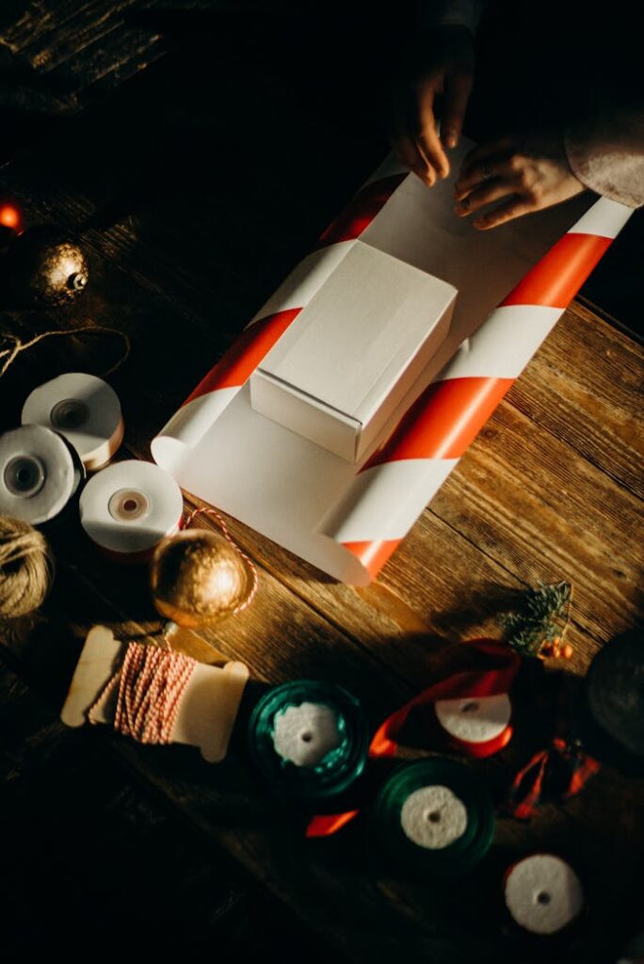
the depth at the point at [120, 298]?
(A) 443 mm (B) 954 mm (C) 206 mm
B

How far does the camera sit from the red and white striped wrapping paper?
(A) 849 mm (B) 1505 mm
A

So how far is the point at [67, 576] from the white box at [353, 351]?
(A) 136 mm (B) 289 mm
B

